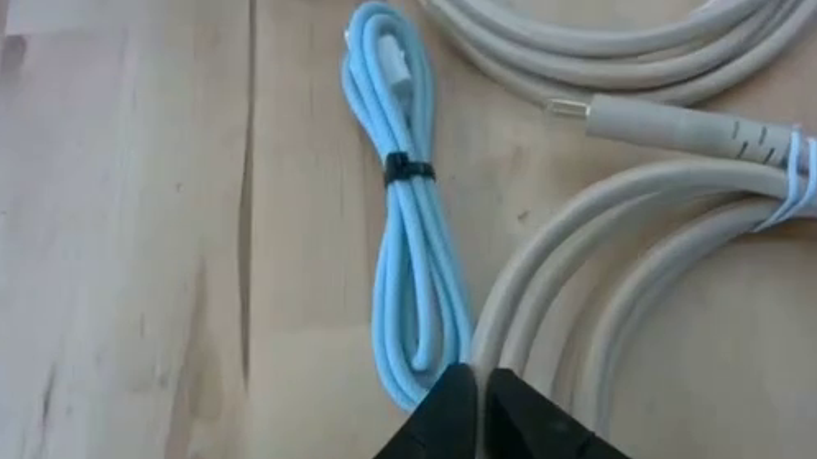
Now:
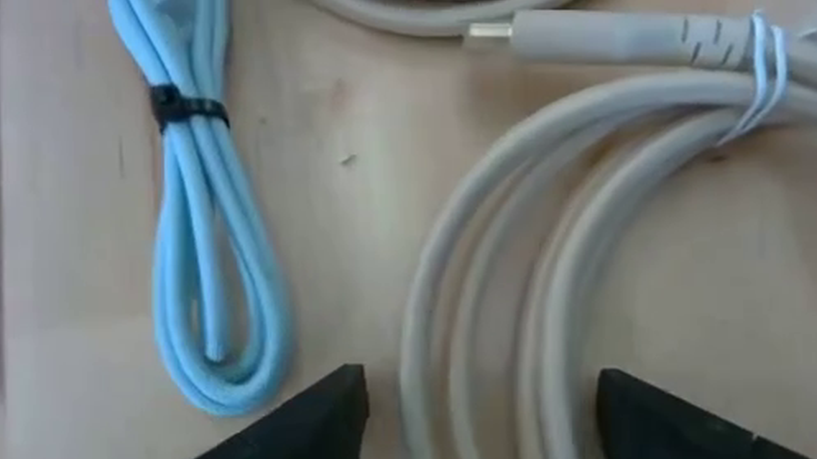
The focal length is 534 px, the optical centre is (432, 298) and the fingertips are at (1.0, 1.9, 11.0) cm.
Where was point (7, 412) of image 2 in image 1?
[250, 393]
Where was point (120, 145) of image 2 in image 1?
[341, 191]
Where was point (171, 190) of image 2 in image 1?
[394, 233]
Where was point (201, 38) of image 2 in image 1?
[418, 113]
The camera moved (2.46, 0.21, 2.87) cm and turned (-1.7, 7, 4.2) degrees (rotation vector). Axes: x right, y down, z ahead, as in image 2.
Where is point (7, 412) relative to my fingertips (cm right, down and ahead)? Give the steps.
Match in image 1: (250, 393)
Lens distortion: small
Corrected for the turn = (250, 393) rotated by (1.7, -7, -4.2) degrees = (182, 397)
Shift in x = 182 - 7 = 175 px
Pixels from centre = 182 - 432 = -250 px
Depth = (focal length × move right - pixels from centre × move ahead) / shift = (534 × 2.46 - (-250) × 2.87) / 175 = (1313.64 - (-717.5)) / 175 = 2031.14 / 175 = 11.6 cm
Right of the camera ≈ -9.4 cm
Down from the camera ≈ 2.5 cm
Offset = (right, down, depth) - fingertips = (-9.4, 2.5, 11.6) - (1.0, 1.9, 11.0) = (-10.4, 0.6, 0.6) cm
Would closing now pinch that exact spot? no
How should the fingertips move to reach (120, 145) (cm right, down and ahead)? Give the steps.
Match in image 1: (341, 191)
Lens distortion: small
Corrected for the turn = (341, 191) rotated by (1.7, -7, -4.2) degrees = (263, 181)
Shift in x = 263 - 120 = 143 px
Pixels from centre = 263 - 432 = -169 px
Depth = (focal length × move right - pixels from centre × move ahead) / shift = (534 × 2.46 - (-169) × 2.87) / 143 = (1313.64 - (-485.03)) / 143 = 1798.67 / 143 = 12.6 cm
Right of the camera = (x - centre x) × depth / focal length = (120 - 432) × 12.6 / 534 = -7.4 cm
Down from the camera = (y - centre y) × depth / focal length = (145 - 298) × 12.6 / 534 = -3.6 cm
Offset = (right, down, depth) - fingertips = (-7.4, -3.6, 12.6) - (1.0, 1.9, 11.0) = (-8.4, -5.5, 1.6) cm
Would closing now pinch that exact spot? no
